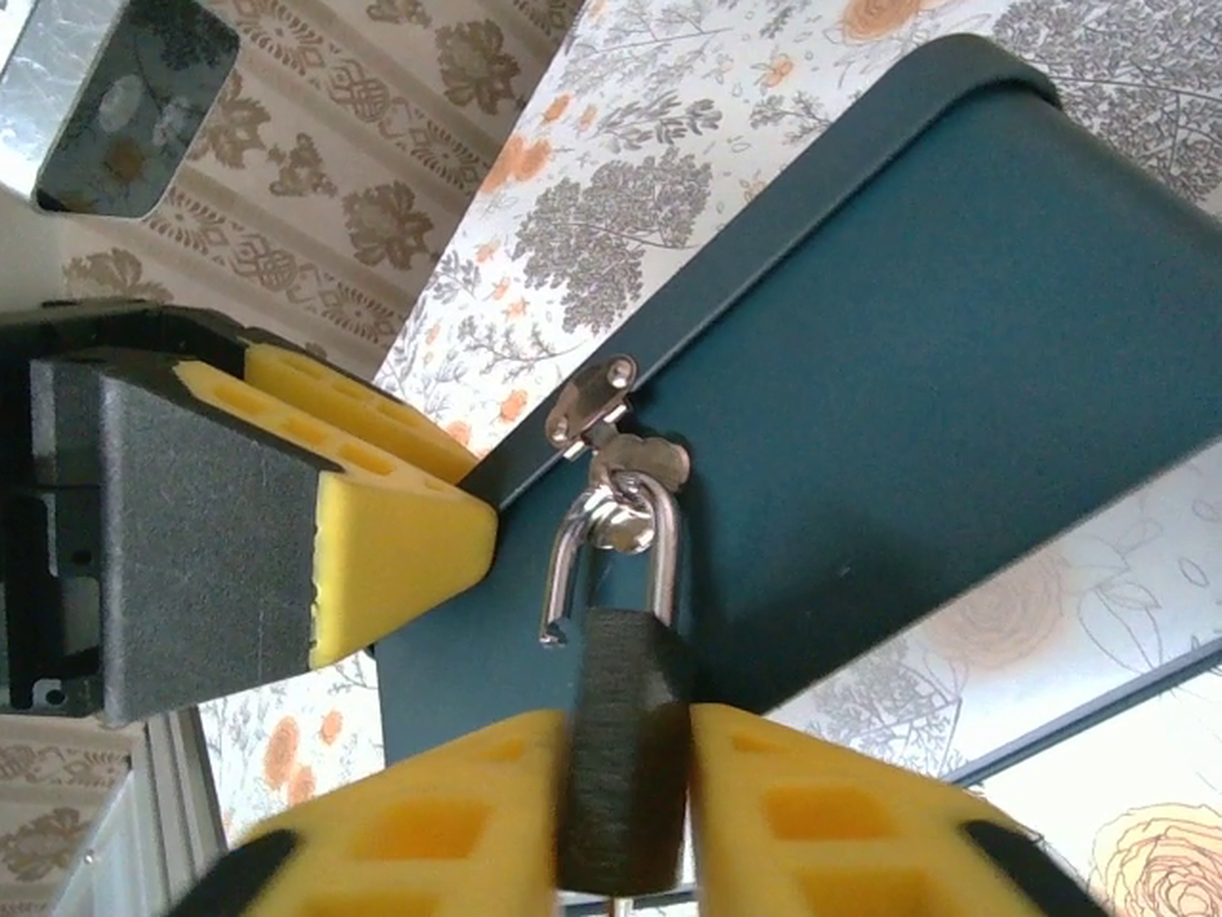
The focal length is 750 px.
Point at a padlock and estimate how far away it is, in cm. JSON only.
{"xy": [621, 812], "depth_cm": 7.6}
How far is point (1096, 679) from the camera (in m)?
0.178
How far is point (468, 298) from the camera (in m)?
0.478
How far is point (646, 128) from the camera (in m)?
0.405
